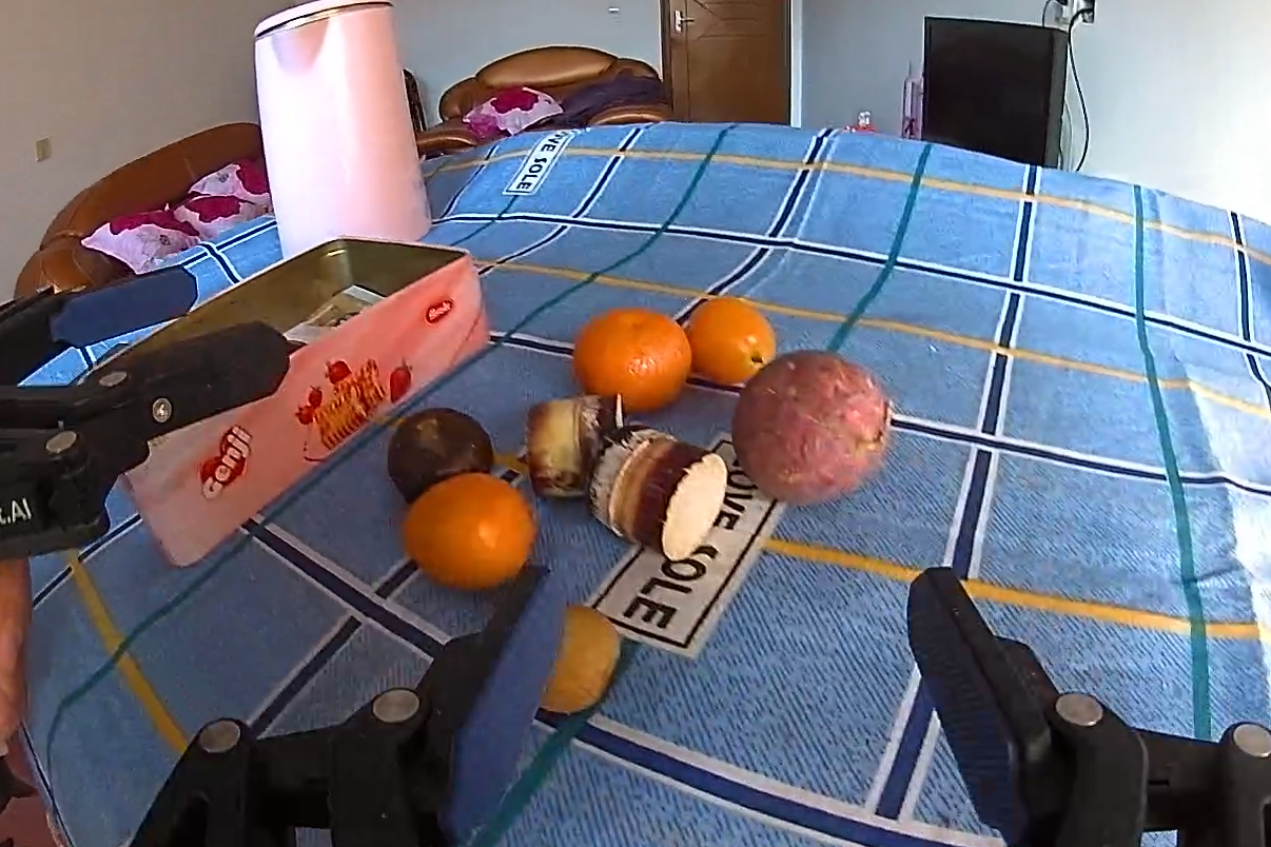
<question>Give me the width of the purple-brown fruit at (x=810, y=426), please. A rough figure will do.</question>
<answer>The span of the purple-brown fruit at (x=810, y=426) from edge to edge is 5 cm.</answer>
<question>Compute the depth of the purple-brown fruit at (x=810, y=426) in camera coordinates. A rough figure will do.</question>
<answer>The purple-brown fruit at (x=810, y=426) has a depth from the camera of 19 cm.</answer>
